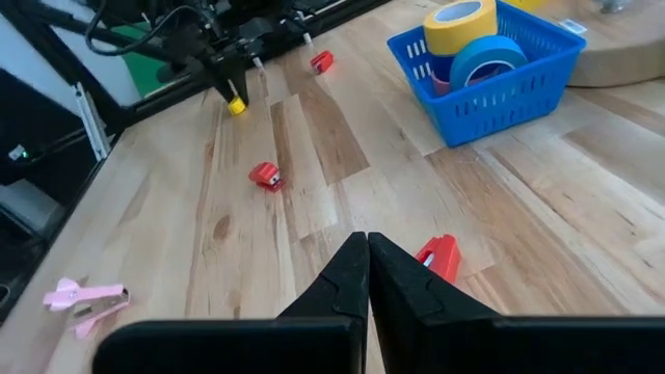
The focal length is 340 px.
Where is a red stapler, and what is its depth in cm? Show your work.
Pixel: (440, 258)
Endpoints: (427, 242), (458, 264)
Size in the image = √((458 − 427)² + (264 − 242)²) = 38 px
Physical size ≈ 2.2 cm
Depth = focal length × physical size ÷ size in the image = 340 × 2.2 ÷ 38 = 19.7 cm
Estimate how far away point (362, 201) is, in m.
0.280
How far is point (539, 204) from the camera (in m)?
0.217
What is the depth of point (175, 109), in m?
0.658
